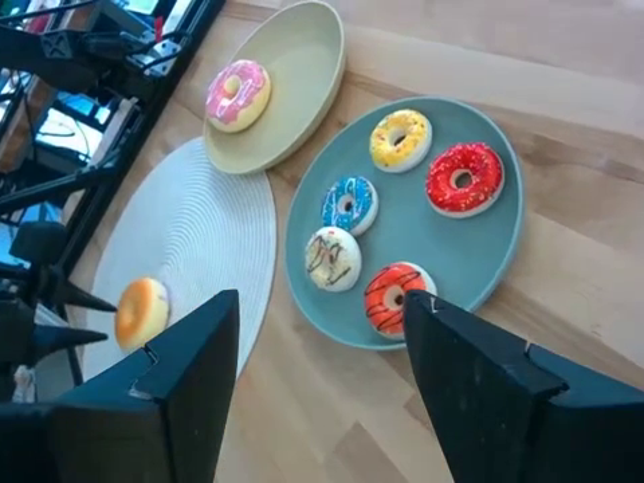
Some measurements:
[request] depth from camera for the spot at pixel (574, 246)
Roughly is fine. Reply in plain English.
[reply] That's 25 cm.
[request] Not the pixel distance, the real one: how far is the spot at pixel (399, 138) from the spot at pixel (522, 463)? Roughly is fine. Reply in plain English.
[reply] I'd say 29 cm.
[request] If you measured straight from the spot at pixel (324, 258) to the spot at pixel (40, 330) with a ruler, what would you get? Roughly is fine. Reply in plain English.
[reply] Roughly 31 cm.
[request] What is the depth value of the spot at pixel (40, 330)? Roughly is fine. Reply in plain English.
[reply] 42 cm or so.
